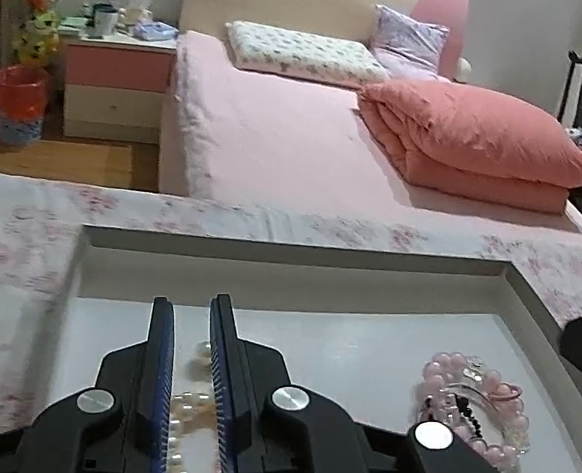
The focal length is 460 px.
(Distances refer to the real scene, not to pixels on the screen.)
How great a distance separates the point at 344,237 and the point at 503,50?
8.778 ft

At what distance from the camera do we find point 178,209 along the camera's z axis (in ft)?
1.140

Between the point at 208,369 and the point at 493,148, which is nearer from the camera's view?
the point at 208,369

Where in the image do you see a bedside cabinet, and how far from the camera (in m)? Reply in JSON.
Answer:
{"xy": [118, 83], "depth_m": 1.742}

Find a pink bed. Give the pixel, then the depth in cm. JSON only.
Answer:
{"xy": [306, 128], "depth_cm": 138.2}

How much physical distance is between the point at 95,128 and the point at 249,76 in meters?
0.733

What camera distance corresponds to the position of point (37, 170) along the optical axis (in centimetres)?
158.1

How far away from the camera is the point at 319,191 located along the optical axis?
1.101m

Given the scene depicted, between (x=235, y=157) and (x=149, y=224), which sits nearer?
(x=149, y=224)

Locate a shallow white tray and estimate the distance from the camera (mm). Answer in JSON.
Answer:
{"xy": [298, 255], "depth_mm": 297}

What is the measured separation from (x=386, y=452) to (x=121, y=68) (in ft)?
6.285

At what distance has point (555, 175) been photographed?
1298 mm

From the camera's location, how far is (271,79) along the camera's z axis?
65.86 inches

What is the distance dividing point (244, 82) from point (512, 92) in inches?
77.19

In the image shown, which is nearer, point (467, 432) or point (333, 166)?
point (467, 432)

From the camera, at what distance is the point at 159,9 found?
6.242 ft

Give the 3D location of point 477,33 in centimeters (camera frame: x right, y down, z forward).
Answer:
(113.5, -111.8, 235.2)

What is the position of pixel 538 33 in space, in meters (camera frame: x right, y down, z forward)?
(1.647, -1.205, 2.447)

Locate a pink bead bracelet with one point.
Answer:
[486,447]

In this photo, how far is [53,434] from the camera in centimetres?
6.2

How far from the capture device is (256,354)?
0.313 ft
